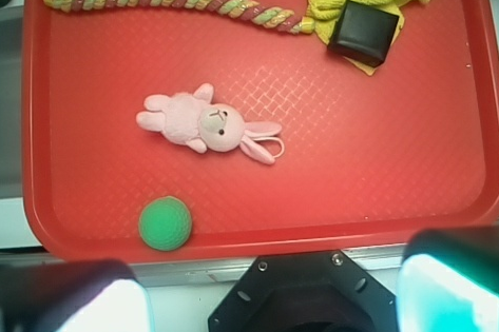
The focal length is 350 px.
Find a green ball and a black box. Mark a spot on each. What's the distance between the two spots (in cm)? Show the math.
Green ball: at (165, 222), depth ≈ 26.3 cm
Black box: at (363, 32), depth ≈ 27.5 cm
Gap across the image ≈ 21.5 cm
Depth gap = 27.5 - 26.3 = 1.2 cm
Total distance = sqrt(gap across the image^2 + depth gap^2) = sqrt(21.5^2 + 1.2^2) = 21.5 cm
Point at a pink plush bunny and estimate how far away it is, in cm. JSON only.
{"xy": [205, 122], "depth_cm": 26.5}
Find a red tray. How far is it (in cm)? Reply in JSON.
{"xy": [421, 187], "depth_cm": 29.3}
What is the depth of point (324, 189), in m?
0.291
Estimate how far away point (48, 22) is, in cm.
29.5
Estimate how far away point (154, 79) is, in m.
0.294
